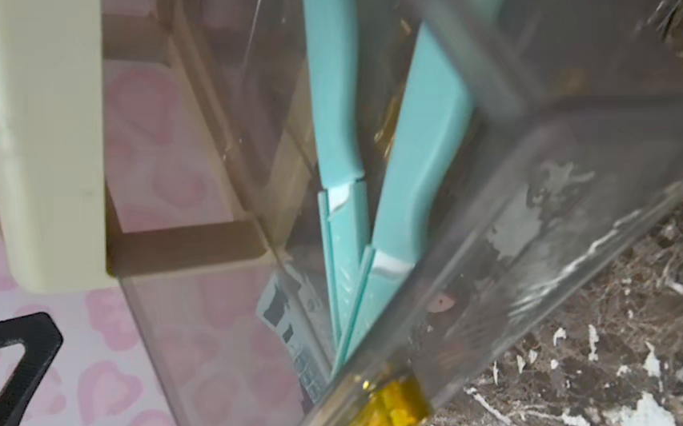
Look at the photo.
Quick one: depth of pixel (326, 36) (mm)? 164mm
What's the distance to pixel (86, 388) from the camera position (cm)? 61.1cm
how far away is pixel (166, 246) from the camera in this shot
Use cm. 24.3cm
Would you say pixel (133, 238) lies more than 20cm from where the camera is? yes
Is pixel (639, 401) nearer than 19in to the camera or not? yes
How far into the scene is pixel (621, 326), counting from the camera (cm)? 27.0cm
